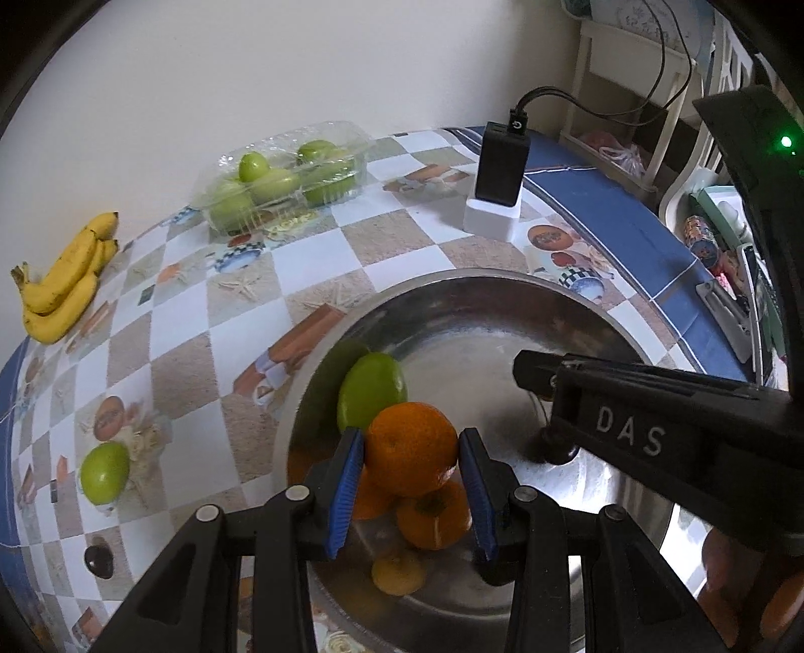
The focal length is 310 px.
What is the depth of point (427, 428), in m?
0.114
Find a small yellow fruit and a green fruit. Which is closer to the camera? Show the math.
Small yellow fruit: pixel (397, 574), depth ≈ 11.6 cm
Green fruit: pixel (372, 386), depth ≈ 15.3 cm
Comparison: 11.6 < 15.3
Closer to the camera: small yellow fruit
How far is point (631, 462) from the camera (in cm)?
4.4
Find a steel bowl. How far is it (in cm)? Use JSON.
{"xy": [456, 329], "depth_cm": 19.8}
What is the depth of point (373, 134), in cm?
35.9
